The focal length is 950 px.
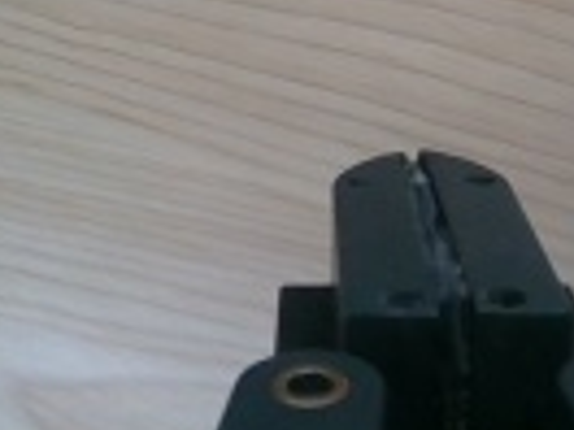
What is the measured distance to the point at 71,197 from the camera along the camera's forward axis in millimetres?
178

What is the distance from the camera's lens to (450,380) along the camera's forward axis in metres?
0.08

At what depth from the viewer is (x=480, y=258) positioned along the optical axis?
8.6 centimetres

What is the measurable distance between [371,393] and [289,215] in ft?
0.32

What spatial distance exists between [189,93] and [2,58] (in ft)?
0.14

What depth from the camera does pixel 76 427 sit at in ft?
0.49

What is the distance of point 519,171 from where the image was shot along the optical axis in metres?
0.17

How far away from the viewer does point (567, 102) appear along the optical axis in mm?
173

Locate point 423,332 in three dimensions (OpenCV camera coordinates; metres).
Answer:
(0.011, 0.010, 0.078)

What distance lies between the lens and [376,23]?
192mm

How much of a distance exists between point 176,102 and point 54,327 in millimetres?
52

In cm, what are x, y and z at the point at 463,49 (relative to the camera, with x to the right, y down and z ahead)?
(3.5, -3.3, 18.5)

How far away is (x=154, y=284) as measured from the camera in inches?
6.46

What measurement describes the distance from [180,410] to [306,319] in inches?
2.58

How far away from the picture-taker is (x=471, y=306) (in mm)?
78

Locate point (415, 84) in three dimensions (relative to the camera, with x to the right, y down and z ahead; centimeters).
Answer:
(2.5, -2.5, 18.1)
